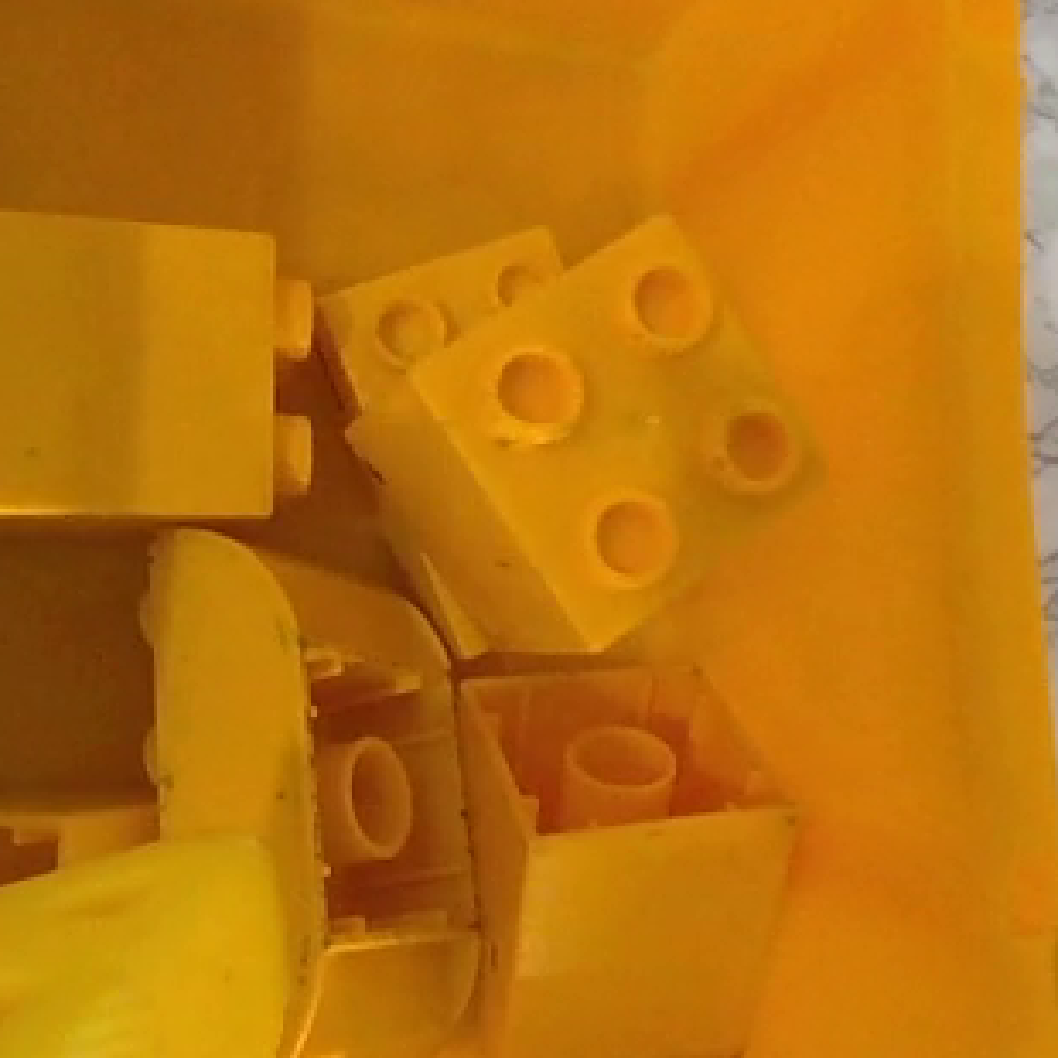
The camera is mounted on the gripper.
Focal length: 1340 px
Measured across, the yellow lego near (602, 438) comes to 43 mm.
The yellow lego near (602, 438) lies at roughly 138 mm from the camera.
